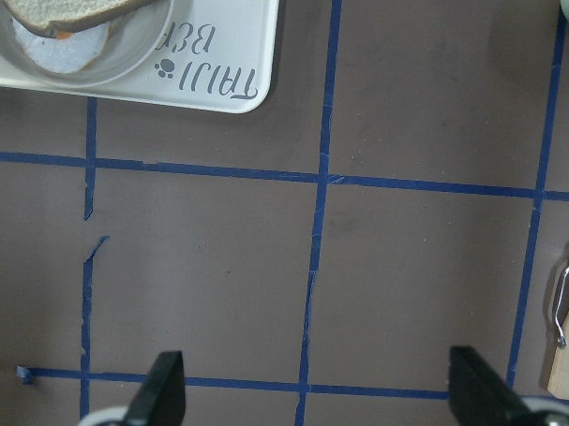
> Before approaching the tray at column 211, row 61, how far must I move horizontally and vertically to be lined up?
8.4 centimeters to the left and 16.8 centimeters up
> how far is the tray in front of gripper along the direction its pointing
30.7 centimeters
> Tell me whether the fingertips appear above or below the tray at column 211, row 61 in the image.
below
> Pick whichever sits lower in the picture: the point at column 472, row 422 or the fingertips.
the point at column 472, row 422
